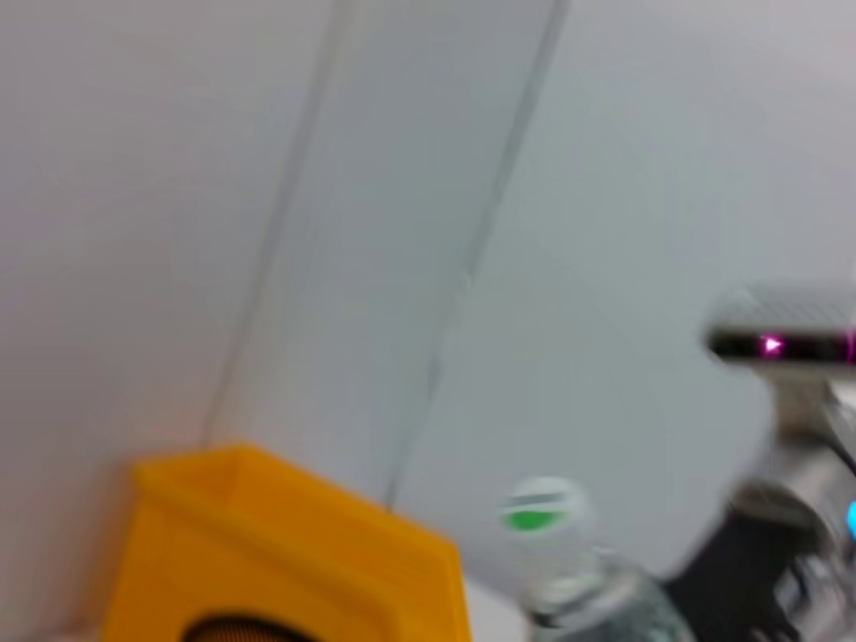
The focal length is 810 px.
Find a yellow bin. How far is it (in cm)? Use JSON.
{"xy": [248, 547], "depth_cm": 47.2}
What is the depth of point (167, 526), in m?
0.49
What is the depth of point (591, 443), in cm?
89.3
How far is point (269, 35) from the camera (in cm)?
49.4
